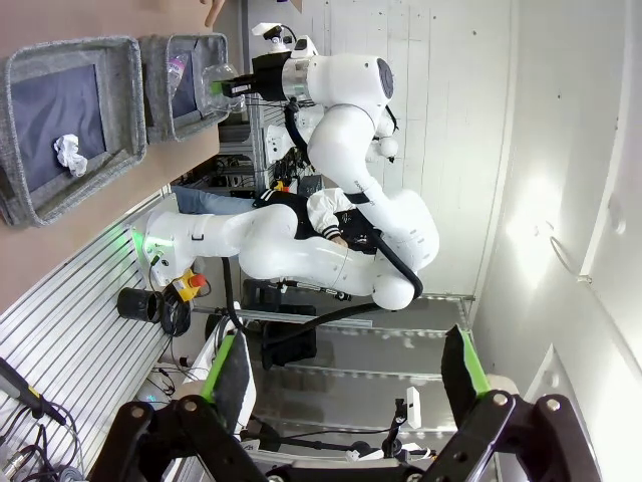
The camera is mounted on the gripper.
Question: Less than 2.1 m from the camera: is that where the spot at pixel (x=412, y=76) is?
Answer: no

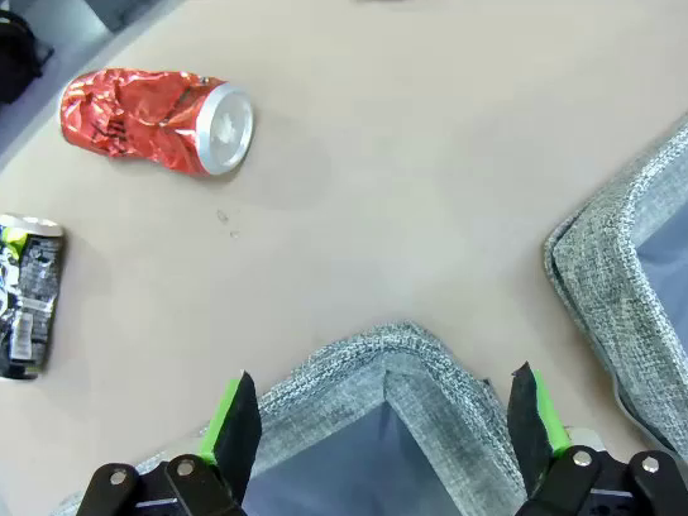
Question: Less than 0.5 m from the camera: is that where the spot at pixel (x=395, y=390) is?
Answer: yes

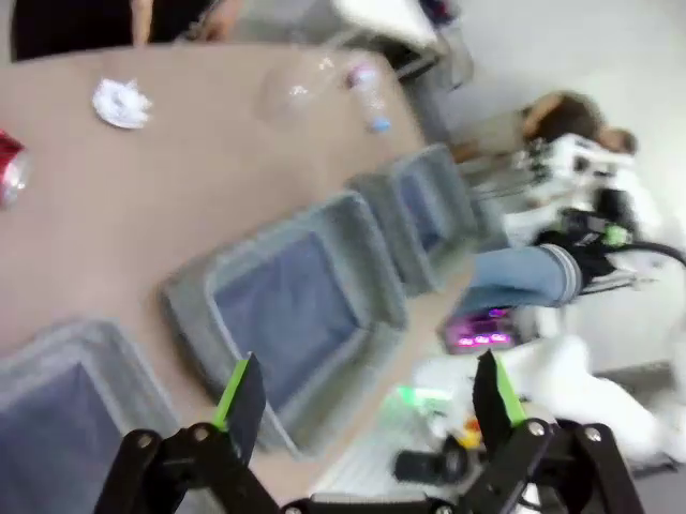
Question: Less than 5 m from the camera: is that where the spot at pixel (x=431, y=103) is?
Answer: yes

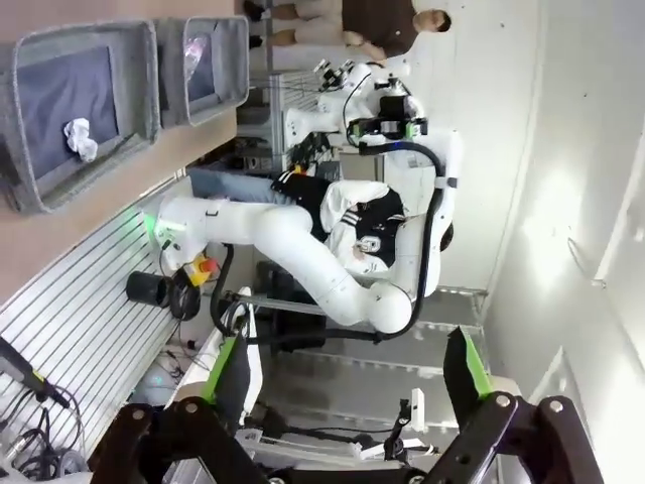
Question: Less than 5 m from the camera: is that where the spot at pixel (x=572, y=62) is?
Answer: yes

